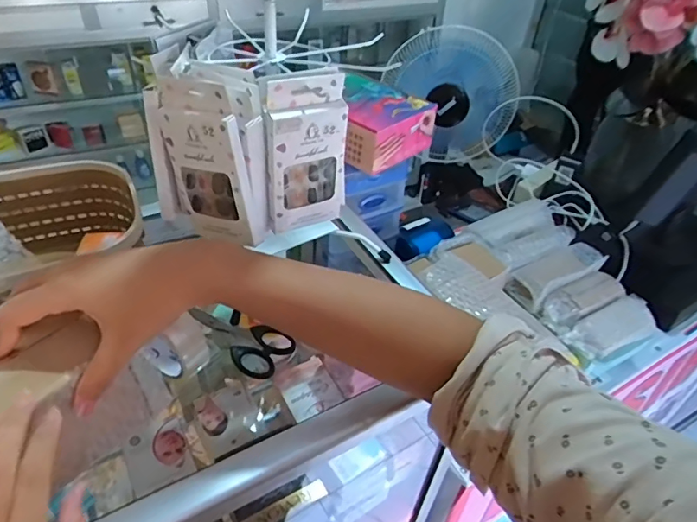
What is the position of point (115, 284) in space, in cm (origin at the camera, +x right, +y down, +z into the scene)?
(-15.1, 1.5, 32.1)

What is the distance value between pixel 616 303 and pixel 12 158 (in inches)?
72.80

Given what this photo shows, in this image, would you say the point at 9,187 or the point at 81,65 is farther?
the point at 81,65

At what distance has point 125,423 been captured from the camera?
0.377 m

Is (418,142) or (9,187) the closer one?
(9,187)

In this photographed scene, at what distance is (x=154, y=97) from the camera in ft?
1.317

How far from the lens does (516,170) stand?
1177 mm

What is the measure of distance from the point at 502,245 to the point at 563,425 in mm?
517

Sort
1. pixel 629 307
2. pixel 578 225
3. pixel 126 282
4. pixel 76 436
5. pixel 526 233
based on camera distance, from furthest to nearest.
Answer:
1. pixel 578 225
2. pixel 526 233
3. pixel 629 307
4. pixel 76 436
5. pixel 126 282

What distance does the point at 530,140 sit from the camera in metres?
2.613

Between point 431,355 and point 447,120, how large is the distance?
4.338 feet

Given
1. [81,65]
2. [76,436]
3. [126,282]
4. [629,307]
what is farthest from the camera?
[81,65]

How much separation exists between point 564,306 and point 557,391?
433 millimetres

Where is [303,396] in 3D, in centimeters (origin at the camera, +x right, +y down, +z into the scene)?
(-6.0, 17.8, 65.2)

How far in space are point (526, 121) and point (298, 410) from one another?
2.468 m

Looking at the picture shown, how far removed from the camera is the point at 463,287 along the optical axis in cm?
64.1

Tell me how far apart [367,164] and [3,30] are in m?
1.453

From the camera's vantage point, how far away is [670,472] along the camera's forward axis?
0.849ft

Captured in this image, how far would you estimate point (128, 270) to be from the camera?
321mm

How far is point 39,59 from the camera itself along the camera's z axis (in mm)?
1576

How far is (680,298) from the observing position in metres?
0.950

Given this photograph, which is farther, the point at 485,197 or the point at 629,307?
the point at 485,197

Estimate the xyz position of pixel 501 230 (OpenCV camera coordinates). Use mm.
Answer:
(246, -50, 802)
